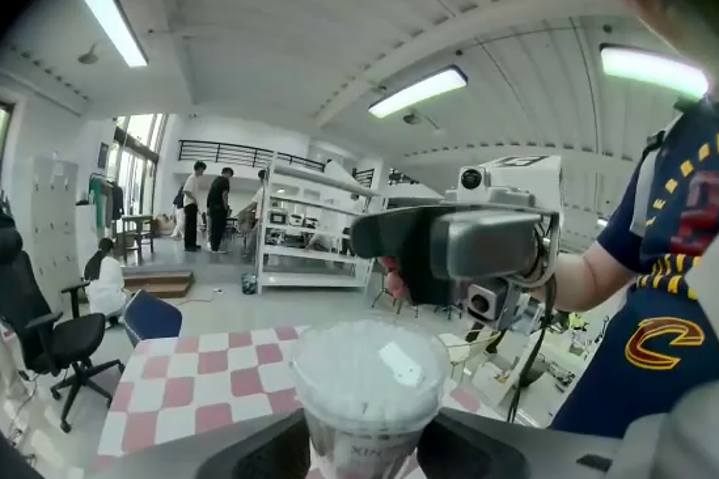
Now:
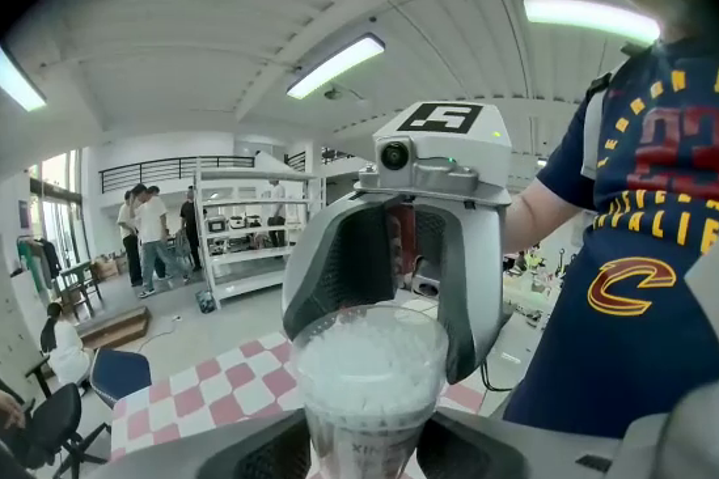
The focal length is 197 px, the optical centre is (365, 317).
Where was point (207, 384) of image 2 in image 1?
[235, 352]
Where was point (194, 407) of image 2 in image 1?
[216, 369]
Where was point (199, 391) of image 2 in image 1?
[225, 356]
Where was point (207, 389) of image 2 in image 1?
[234, 356]
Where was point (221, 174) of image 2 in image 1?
[292, 172]
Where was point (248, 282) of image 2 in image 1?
[292, 276]
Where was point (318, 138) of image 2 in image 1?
[389, 158]
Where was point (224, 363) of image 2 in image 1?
[256, 338]
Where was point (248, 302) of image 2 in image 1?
[289, 295]
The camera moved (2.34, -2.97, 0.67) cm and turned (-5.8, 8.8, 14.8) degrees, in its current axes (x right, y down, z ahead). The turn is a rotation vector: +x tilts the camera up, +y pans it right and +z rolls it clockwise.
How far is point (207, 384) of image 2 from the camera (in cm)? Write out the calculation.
Match in image 1: (235, 352)
Lens distortion: too large to triangulate
Depth by eye: about 40.1 cm
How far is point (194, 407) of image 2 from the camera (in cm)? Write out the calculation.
Match in image 1: (216, 369)
Lens distortion: too large to triangulate
Depth by eye: about 33.5 cm
